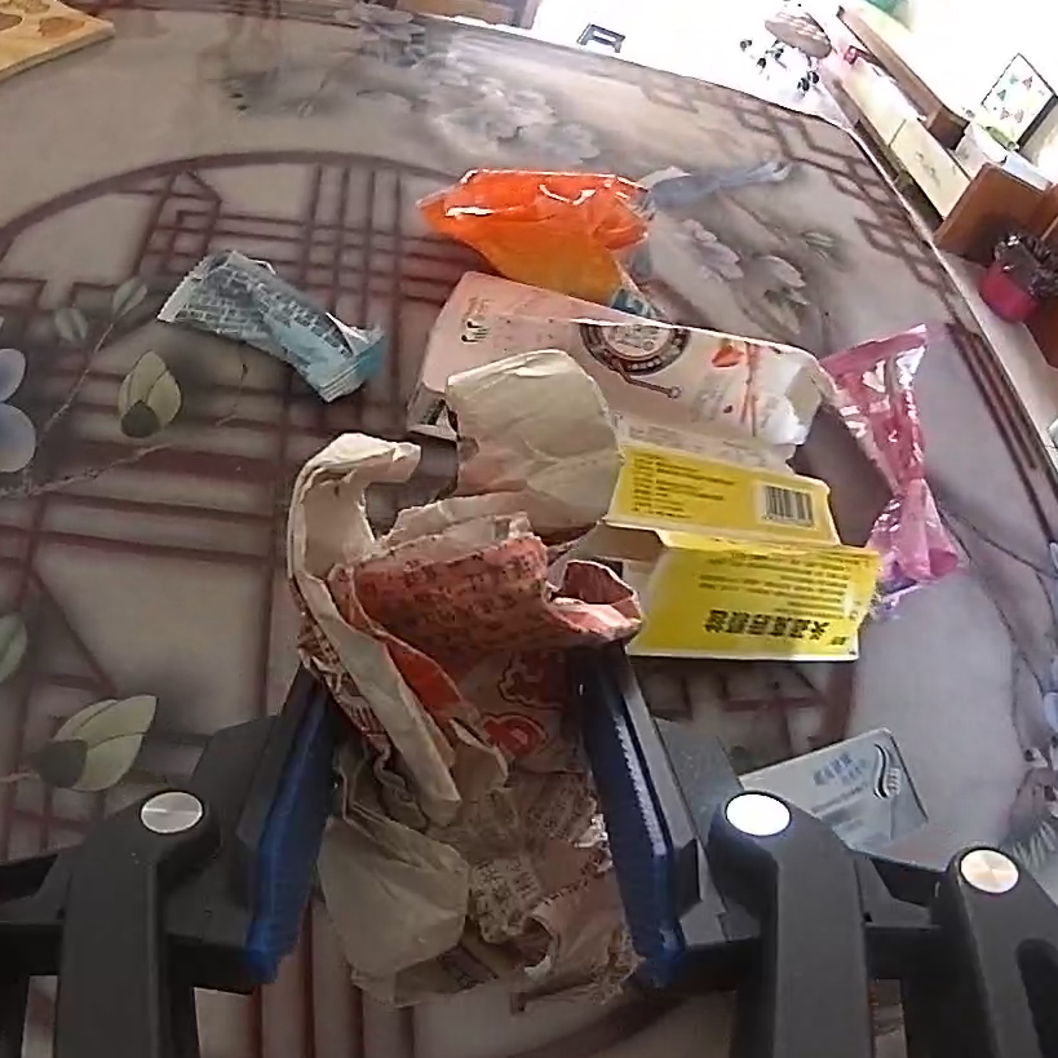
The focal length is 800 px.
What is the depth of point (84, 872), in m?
0.064
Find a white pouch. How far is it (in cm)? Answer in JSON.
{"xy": [634, 363], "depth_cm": 30.2}
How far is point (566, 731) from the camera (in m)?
0.097
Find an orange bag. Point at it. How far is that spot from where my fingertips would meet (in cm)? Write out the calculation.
Where the fingertips would meet: pixel (463, 678), depth ≈ 13.1 cm
Orange bag: pixel (544, 221), depth ≈ 33.3 cm
Ahead = object depth − fingertip depth = 33.3 − 13.1 = 20.2 cm
Right of the fingertips ≈ 3.5 cm
Down from the fingertips ≈ -14.3 cm
Distance = √(ahead² + right² + down²) = √(20.2² + 3.5² + (-14.3)²) = 25.0 cm
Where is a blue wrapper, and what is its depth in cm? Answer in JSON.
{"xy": [273, 324], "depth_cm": 30.2}
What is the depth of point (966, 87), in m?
2.465
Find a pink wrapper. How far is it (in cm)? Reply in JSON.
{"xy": [899, 428], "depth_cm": 32.5}
